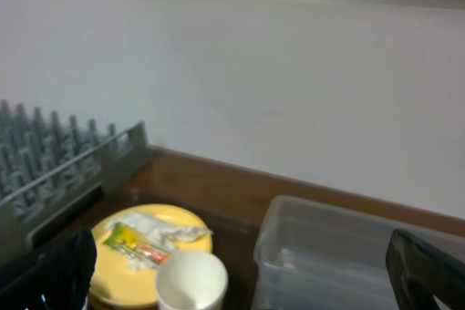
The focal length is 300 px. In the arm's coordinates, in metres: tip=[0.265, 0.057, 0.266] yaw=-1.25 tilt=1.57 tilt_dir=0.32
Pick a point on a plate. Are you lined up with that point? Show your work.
Plate: pixel (123, 284)
Spot straight below the gripper: below the picture
Error right in the picture ≈ -0.144 m
Error up in the picture ≈ 0.205 m
Picture right, in the arm's axes = (cos(yaw), sin(yaw)) = (cos(-1.25), sin(-1.25)) = (0.315, -0.949)
Picture up, in the arm's axes = (-sin(yaw), cos(yaw)) = (0.949, 0.315)
Move = error right × picture right + error up × picture up = -0.144 × (0.315, -0.949) + 0.205 × (0.949, 0.315) = (0.149, 0.201) m
Target = tip + move = (0.265, 0.057) + (0.149, 0.201) = (0.414, 0.258) m
Length of the move = √(0.149² + 0.201²) = 0.250 m
Lined up (within 0.02 m)? 0.250 ≥ 0.02, so no
